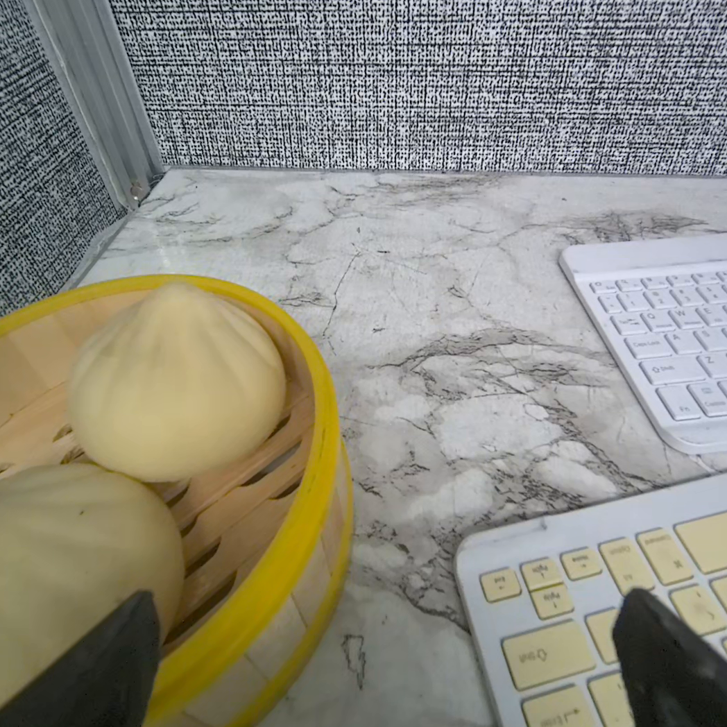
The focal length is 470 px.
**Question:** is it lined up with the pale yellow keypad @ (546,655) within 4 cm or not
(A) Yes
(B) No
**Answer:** B

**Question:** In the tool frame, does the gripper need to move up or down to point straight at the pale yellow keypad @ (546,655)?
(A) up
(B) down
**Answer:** B

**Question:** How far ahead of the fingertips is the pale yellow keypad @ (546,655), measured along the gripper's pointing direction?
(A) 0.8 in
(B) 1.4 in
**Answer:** B

